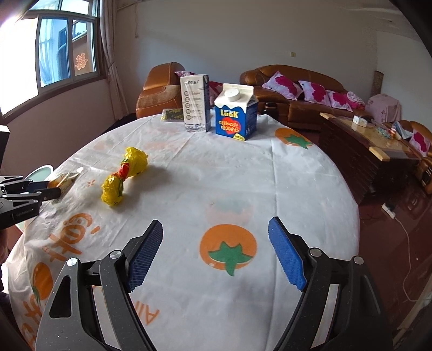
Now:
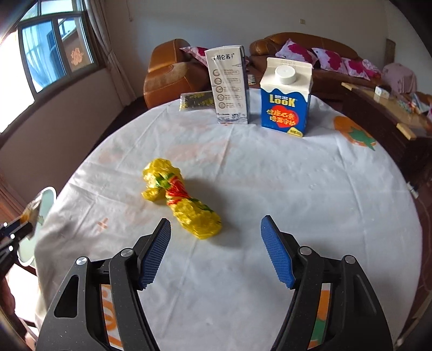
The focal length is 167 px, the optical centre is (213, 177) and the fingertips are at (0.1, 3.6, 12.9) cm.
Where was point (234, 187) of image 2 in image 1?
[182, 163]
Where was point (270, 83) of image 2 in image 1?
[221, 101]
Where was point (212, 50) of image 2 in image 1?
[185, 77]
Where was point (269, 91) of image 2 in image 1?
[220, 107]
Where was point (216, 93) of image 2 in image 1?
[185, 108]
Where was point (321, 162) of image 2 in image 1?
[252, 154]
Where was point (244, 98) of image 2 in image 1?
[204, 112]
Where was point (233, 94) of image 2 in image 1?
[196, 109]
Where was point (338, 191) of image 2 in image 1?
[259, 169]
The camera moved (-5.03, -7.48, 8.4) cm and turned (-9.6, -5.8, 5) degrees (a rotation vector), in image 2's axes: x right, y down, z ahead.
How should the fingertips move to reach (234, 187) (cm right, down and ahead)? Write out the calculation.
In image 1: (182, 163)
Lens distortion: small
With the camera's turn undone = (182, 163) rotated by (9.6, 5.8, -5) degrees = (196, 137)
Shift in y = 137 − 187 = -50 px
Pixels from centre = 137 − 177 = -40 px
Depth = (focal length × move down − pixels from centre × move ahead) ÷ shift = (167 × (-7.48) − (-40) × 8.4) ÷ (-50) = (-1249.16 − (-336)) ÷ (-50) = -913.16 ÷ (-50) = 18.3 cm
Right of the camera = (x − centre x) × depth ÷ focal length = (234 − 213) × 18.3 ÷ 167 = 2.3 cm
Down from the camera = (y − centre y) × depth ÷ focal length = (187 − 177) × 18.3 ÷ 167 = 1.1 cm
Offset = (right, down, depth) − fingertips = (2.3, 1.1, 18.3) − (0.1, 3.6, 12.9) = (2.2, -2.5, 5.4) cm
Is that point where the fingertips would close? no
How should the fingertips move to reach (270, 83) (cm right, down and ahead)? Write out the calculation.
In image 1: (221, 101)
Lens distortion: too large to triangulate
Depth by eye ≈ 19.9 cm
Right of the camera ≈ 8.1 cm
Down from the camera ≈ -13.2 cm
Offset = (right, down, depth) − fingertips = (8.1, -13.2, 19.9) − (0.1, 3.6, 12.9) = (8.0, -16.8, 7.0) cm
Is that point where the fingertips would close? no
